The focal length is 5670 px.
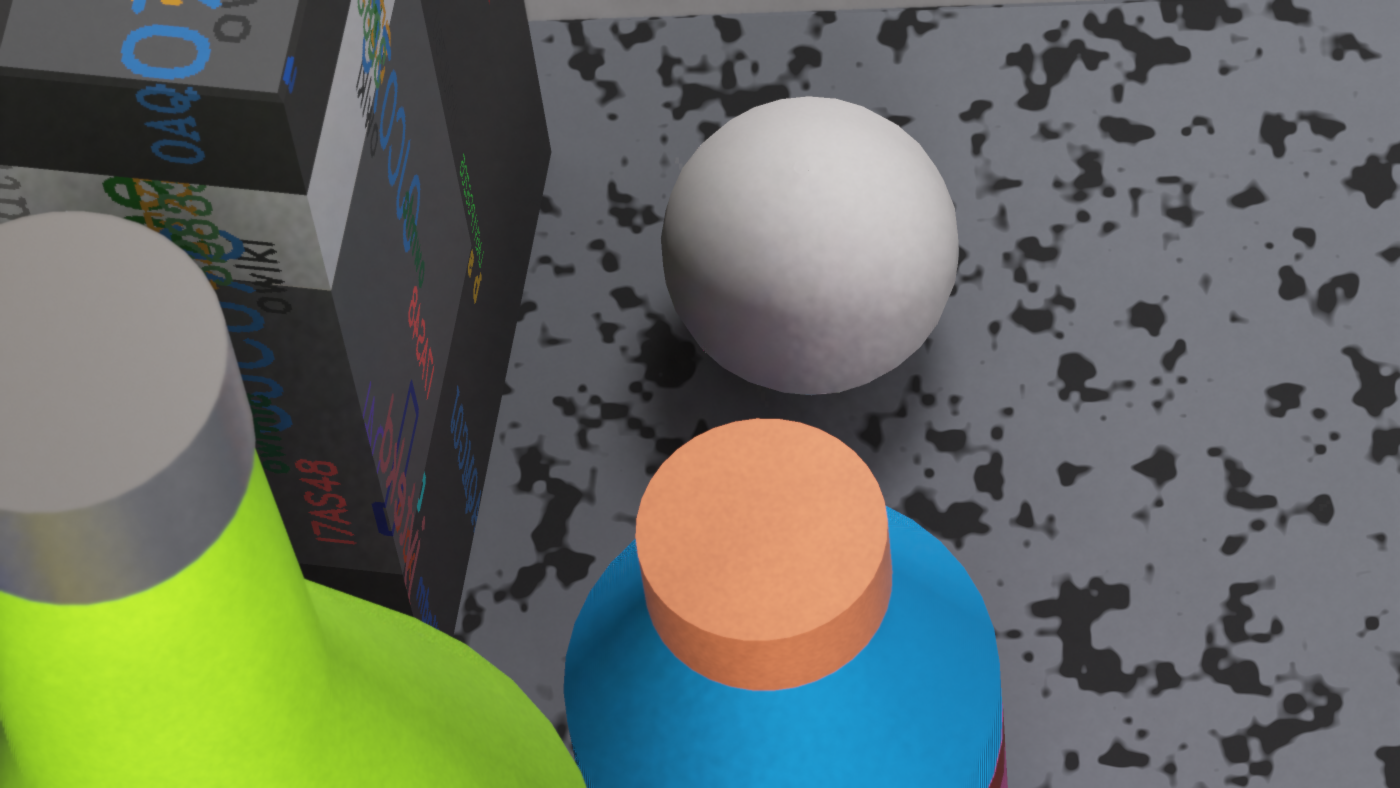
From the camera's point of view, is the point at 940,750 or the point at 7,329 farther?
the point at 940,750

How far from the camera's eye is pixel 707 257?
0.799m

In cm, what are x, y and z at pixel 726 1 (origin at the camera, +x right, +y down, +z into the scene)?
(0.9, -13.2, 190.8)

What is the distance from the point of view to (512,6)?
2.644 ft

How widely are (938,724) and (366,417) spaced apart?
0.299 feet

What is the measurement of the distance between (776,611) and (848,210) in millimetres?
138

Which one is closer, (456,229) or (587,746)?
(587,746)

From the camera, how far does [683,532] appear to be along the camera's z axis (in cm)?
67.3

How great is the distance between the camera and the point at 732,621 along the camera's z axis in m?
0.666

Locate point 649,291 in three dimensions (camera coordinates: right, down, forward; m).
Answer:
(-0.007, -0.015, 0.838)

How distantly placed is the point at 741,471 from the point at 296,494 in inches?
3.79

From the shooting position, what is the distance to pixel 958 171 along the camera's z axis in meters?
0.844

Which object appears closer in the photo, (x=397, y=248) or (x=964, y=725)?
(x=964, y=725)

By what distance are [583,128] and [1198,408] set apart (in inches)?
4.10

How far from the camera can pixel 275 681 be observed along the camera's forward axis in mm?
523

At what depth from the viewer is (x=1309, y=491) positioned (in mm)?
813

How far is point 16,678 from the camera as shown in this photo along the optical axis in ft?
1.686
